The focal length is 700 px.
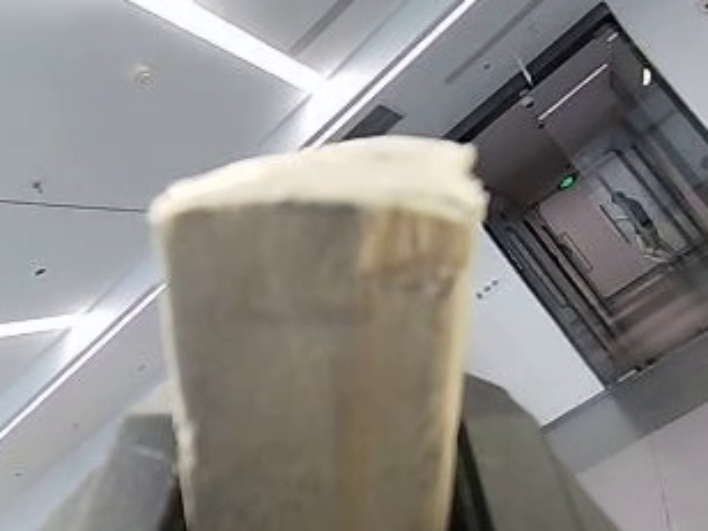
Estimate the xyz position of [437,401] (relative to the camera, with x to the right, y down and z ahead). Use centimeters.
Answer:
(0.7, 1.2, 6.1)

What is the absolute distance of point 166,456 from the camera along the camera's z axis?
7.0 cm

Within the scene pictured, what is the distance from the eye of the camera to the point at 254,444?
6.2 centimetres

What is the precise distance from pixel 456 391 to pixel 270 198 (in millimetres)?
24

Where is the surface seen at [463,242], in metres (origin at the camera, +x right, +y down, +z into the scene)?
(0.009, -0.002, 0.057)

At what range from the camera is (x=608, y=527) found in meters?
0.064

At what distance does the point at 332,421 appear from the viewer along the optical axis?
0.061 m

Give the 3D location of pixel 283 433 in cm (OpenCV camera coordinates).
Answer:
(-0.6, 1.5, 6.1)

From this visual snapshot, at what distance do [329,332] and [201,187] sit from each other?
1.6 centimetres

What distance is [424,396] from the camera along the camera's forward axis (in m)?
0.061

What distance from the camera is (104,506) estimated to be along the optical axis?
0.063m

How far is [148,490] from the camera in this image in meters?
0.065

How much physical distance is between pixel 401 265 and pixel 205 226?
0.016m

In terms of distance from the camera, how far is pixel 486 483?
0.216ft

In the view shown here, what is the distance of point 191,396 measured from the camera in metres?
0.061
